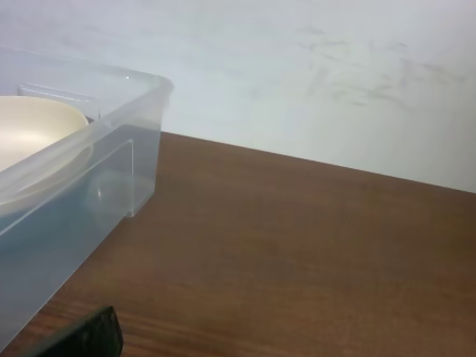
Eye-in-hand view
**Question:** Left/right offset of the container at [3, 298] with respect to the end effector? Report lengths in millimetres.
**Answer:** left 186 millimetres

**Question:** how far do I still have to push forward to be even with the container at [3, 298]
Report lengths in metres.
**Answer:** 0.105 metres

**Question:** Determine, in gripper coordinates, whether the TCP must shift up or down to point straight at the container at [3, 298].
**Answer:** down

